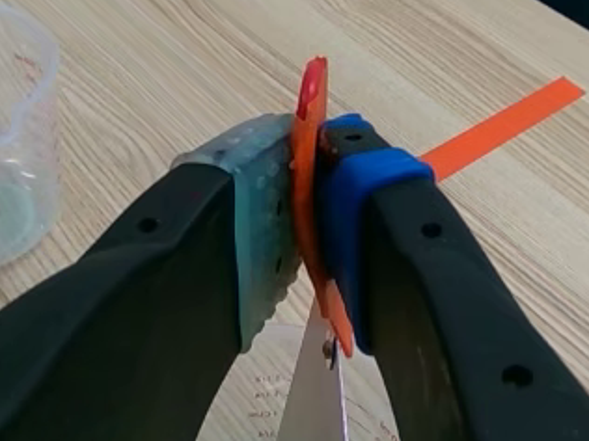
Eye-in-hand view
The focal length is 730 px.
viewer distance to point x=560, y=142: 40.2 centimetres.
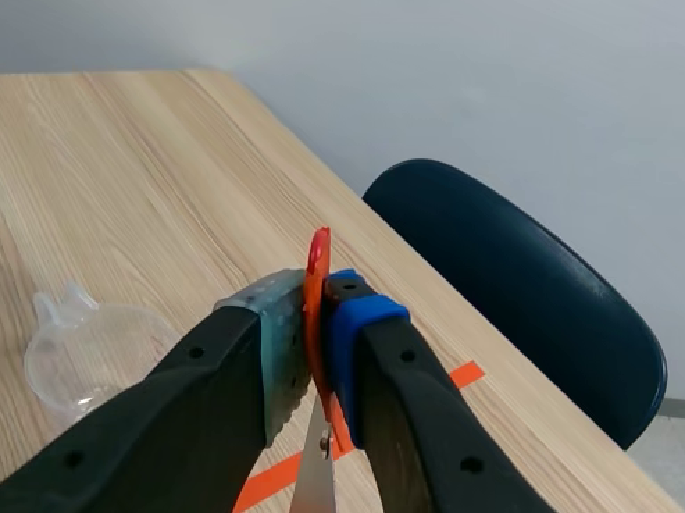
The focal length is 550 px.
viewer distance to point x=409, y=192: 71.1 centimetres.
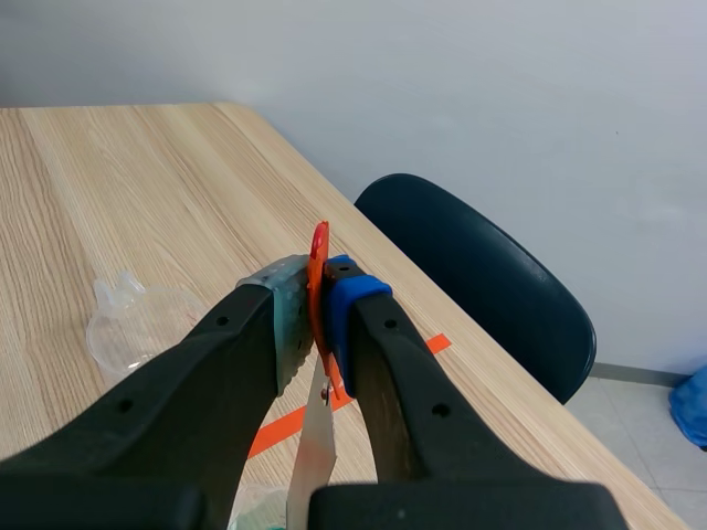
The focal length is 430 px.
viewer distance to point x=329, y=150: 97.8 centimetres.
